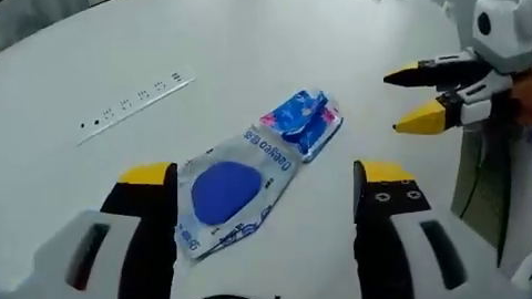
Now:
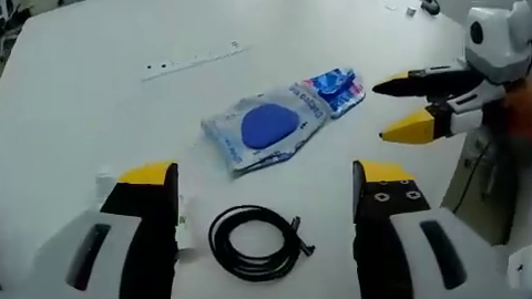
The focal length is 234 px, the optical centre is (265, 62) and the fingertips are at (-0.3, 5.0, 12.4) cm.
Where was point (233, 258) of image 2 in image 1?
out of view
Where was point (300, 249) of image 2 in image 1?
out of view
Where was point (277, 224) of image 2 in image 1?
out of view
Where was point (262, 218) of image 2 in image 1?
out of view
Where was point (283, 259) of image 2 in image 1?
out of view
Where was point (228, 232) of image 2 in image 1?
out of view
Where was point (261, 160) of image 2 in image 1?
[221, 240]
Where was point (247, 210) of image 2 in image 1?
out of view
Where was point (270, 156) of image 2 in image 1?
[233, 233]
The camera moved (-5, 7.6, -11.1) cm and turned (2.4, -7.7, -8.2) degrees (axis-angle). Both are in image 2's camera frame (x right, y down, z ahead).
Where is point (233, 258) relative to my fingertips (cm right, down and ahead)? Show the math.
Same point in image 1: out of view, so can't triangulate
Depth ≈ 21.0 cm
Right of the camera ≈ -4.0 cm
Down from the camera ≈ 24.1 cm
From the fingertips = (right, down, depth) - fingertips = (-4.0, 24.1, 21.0) - (-0.3, 5.0, 12.4) = (-3.7, 19.1, 8.6) cm
Between the fingers? no
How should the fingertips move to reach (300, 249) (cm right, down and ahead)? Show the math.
Same point in image 1: out of view, so can't triangulate
Depth ≈ 22.9 cm
Right of the camera ≈ 4.6 cm
Down from the camera ≈ 24.4 cm
From the fingertips = (right, down, depth) - fingertips = (4.6, 24.4, 22.9) - (-0.3, 5.0, 12.4) = (4.9, 19.4, 10.5) cm
Between the fingers? no
